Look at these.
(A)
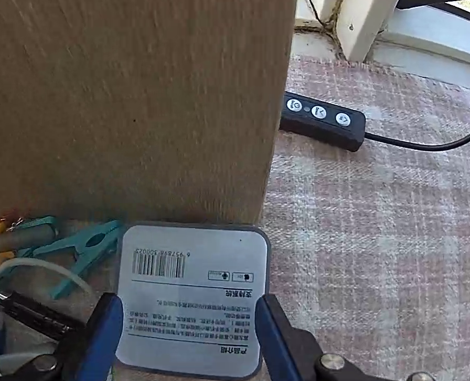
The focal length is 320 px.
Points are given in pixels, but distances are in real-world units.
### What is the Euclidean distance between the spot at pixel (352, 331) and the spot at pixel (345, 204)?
Approximately 74 mm

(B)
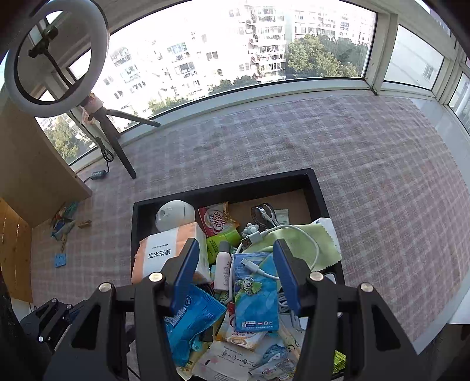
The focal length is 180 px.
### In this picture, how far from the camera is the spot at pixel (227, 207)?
Approximately 297 mm

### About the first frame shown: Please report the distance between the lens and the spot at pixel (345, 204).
Approximately 183 mm

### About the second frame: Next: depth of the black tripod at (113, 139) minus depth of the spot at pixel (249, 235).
Approximately 74 mm

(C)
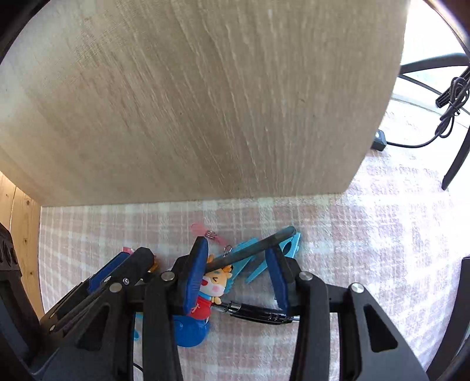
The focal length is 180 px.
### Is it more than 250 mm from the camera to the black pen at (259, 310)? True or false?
False

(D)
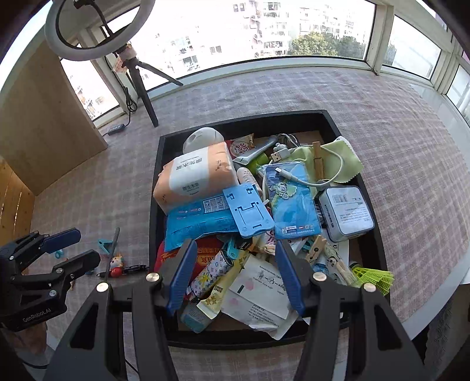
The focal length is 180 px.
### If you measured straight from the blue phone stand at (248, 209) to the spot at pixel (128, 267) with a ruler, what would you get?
Approximately 225 mm

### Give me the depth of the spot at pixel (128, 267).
Approximately 248 mm

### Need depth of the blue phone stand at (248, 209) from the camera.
Approximately 191 mm

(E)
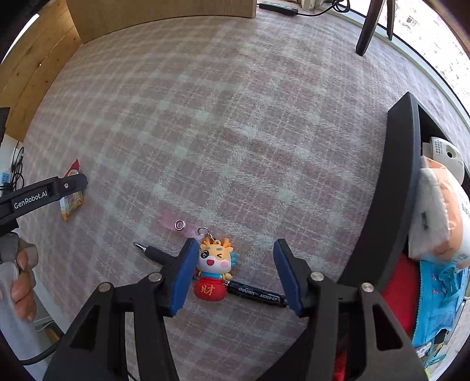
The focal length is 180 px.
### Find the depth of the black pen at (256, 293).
Approximately 118 mm

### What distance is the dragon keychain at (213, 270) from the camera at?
Approximately 113 mm

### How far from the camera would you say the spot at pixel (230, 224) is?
Approximately 137 mm

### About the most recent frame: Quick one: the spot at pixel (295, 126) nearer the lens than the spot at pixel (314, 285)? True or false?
False

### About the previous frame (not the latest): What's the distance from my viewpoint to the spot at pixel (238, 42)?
Approximately 379 mm

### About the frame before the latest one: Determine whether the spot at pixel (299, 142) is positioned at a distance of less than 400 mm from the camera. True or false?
True

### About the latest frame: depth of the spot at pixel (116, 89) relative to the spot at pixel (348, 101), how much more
Approximately 31 mm

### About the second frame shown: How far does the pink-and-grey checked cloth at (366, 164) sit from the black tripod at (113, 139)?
Approximately 542 mm

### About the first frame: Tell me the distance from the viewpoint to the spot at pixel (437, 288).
Approximately 170 mm

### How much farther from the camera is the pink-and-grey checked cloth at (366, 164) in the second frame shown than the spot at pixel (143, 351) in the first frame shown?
164 mm

